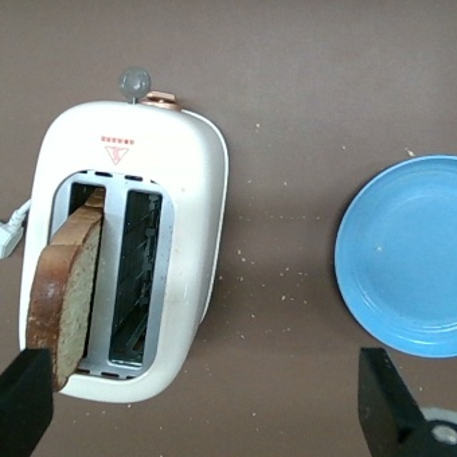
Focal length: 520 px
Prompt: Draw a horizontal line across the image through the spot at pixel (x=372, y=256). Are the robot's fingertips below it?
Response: yes

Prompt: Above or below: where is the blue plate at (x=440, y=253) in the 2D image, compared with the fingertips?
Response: above

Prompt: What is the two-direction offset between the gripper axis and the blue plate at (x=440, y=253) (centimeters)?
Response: 20.9 right / 5.9 down

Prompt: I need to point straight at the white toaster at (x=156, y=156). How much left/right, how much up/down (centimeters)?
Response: 4.8 left / 4.8 up

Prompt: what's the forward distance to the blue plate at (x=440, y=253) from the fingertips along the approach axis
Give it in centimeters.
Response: 34.8

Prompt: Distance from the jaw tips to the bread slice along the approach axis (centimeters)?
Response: 13.7

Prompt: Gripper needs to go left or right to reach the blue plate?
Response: right

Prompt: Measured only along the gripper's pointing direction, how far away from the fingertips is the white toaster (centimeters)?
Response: 20.6

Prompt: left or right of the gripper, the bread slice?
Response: left

